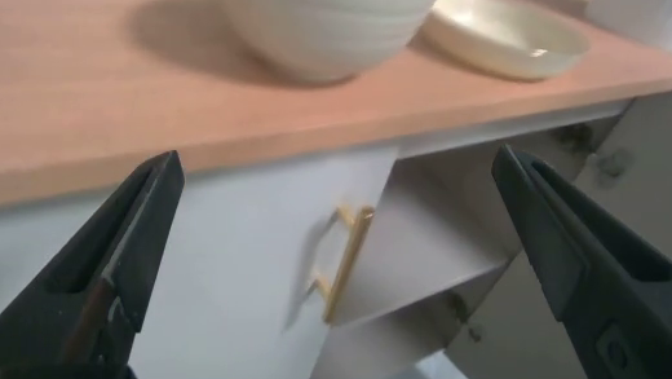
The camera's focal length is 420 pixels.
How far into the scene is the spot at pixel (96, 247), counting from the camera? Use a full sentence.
In this image, the depth of the spot at pixel (96, 247) is roughly 86 millimeters.

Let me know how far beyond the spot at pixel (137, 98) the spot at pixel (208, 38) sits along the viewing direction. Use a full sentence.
The additional distance from the camera to the spot at pixel (208, 38), beyond the spot at pixel (137, 98), is 76 millimeters.

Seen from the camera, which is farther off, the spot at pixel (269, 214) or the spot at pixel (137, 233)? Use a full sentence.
Between the spot at pixel (269, 214) and the spot at pixel (137, 233), the object deeper in the scene is the spot at pixel (269, 214).

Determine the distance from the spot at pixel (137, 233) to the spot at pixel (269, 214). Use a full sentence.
Going straight from the spot at pixel (137, 233) to the spot at pixel (269, 214) covers 170 millimeters.

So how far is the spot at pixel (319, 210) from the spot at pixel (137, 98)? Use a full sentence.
The estimated distance from the spot at pixel (137, 98) to the spot at pixel (319, 210) is 146 millimeters.

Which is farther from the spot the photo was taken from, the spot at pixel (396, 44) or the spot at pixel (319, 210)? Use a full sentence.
Between the spot at pixel (396, 44) and the spot at pixel (319, 210), the object deeper in the scene is the spot at pixel (319, 210).

